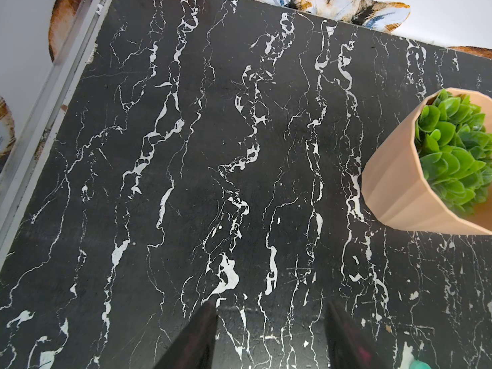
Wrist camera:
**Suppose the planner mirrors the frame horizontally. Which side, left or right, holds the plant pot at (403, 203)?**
left

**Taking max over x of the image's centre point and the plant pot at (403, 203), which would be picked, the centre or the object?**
the object

